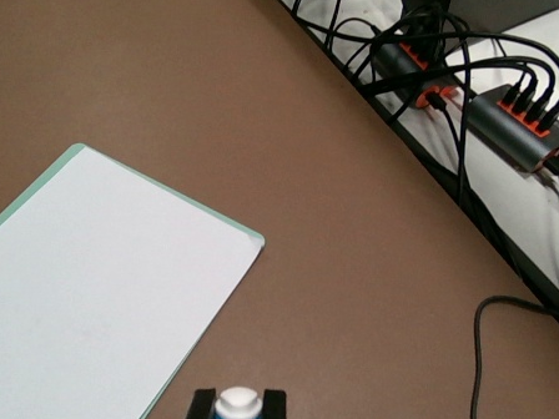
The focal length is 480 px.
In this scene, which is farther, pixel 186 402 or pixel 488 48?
pixel 488 48

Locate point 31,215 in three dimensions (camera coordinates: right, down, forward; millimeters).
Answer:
(-223, 5, 431)

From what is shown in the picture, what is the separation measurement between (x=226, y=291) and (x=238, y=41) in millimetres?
318

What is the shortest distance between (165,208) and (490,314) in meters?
0.293

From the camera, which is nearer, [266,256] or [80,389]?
[80,389]

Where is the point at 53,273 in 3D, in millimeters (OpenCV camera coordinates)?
(-190, 54, 399)

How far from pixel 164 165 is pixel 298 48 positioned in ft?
0.721

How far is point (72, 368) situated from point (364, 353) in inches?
8.77

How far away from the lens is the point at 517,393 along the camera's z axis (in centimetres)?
35.1

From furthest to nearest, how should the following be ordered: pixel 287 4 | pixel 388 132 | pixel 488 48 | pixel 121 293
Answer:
pixel 287 4 > pixel 488 48 > pixel 388 132 > pixel 121 293

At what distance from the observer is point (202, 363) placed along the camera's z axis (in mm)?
360

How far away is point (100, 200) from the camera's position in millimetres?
443

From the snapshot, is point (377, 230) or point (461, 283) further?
point (377, 230)

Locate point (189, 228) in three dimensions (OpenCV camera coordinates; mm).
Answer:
(-80, 17, 427)

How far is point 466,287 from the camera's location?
1.316 ft

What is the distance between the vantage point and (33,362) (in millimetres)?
355

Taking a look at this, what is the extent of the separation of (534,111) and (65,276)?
452mm

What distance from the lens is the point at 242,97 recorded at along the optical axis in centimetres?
52.2

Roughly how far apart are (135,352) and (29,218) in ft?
0.548

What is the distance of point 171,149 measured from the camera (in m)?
0.481

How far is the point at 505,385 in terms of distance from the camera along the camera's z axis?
1.164 feet

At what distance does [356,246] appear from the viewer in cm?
42.2

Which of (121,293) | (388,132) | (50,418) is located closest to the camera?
(50,418)
